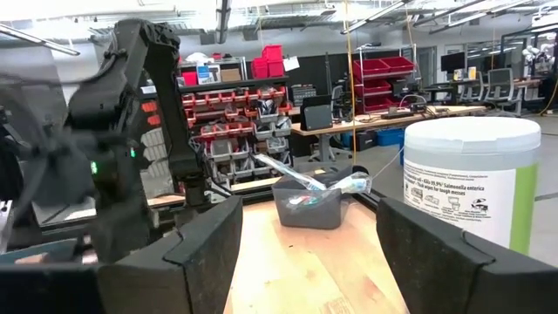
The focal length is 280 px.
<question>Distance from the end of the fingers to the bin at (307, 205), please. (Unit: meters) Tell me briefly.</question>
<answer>Straight-line range from the fingertips to the bin at (307, 205): 0.438 meters.</answer>
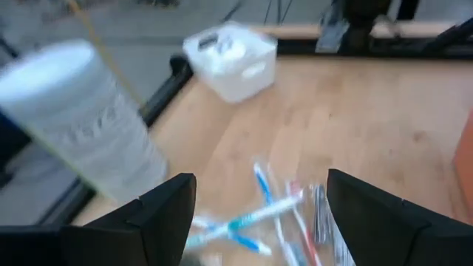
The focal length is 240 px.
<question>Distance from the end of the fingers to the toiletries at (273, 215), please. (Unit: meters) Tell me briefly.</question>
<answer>Straight-line range from the fingertips to the toiletries at (273, 215): 0.203 meters.</answer>
